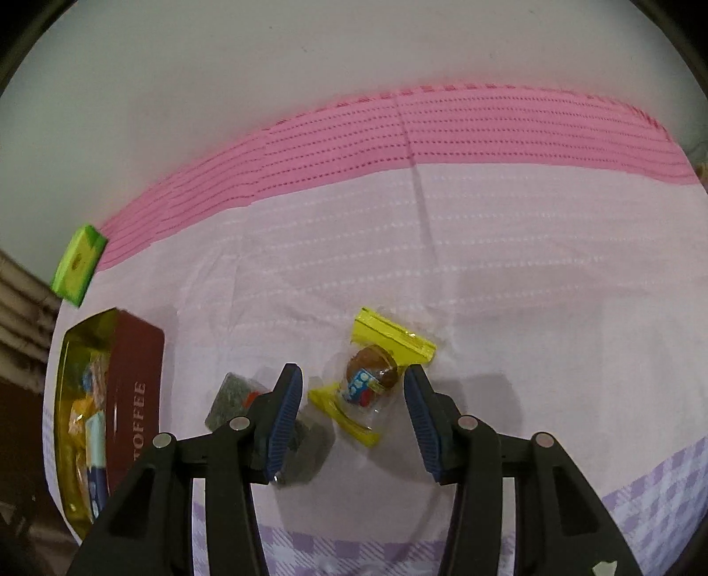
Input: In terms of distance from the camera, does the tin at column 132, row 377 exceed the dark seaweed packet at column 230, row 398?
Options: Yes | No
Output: Yes
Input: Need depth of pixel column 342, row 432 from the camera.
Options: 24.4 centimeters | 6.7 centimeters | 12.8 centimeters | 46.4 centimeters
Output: 12.8 centimeters
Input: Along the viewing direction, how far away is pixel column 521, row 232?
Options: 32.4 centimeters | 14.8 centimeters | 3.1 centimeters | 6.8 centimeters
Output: 14.8 centimeters
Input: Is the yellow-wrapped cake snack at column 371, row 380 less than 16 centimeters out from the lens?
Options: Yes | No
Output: Yes
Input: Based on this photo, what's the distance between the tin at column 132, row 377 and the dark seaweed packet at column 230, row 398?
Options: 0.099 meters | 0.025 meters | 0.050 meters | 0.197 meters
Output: 0.099 meters
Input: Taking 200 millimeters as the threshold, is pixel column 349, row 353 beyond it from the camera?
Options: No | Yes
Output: No
